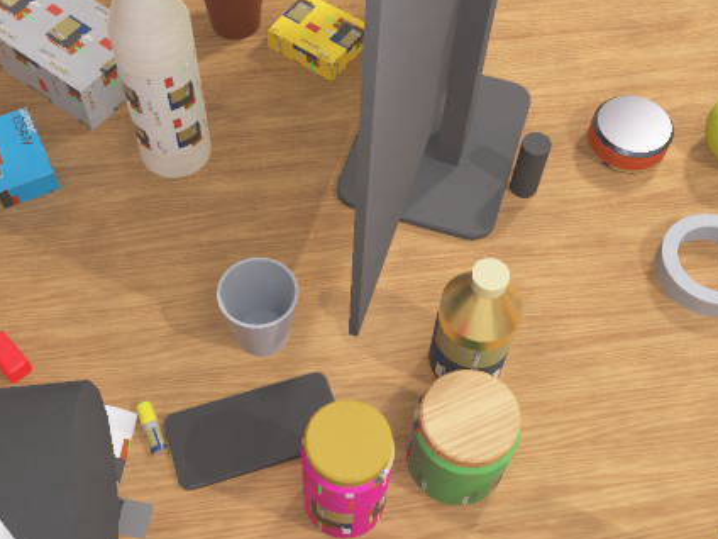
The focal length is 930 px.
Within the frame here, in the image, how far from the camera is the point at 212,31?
110.0cm

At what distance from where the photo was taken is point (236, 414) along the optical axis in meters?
0.837

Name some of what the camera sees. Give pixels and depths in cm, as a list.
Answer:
- jar (346, 468): 67.1 cm
- box (9, 160): 95.4 cm

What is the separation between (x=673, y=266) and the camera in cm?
91.8

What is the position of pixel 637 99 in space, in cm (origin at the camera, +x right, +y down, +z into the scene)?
(29.9, -18.3, 101.6)

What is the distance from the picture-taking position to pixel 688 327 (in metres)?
0.910

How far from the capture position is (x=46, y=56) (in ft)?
3.237

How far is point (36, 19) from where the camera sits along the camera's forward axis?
1.015 metres

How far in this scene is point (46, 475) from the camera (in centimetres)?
38.5

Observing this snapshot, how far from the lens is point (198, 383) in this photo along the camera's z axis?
2.824 ft

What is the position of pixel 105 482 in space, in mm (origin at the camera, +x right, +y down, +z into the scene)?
(-127, 107, 457)
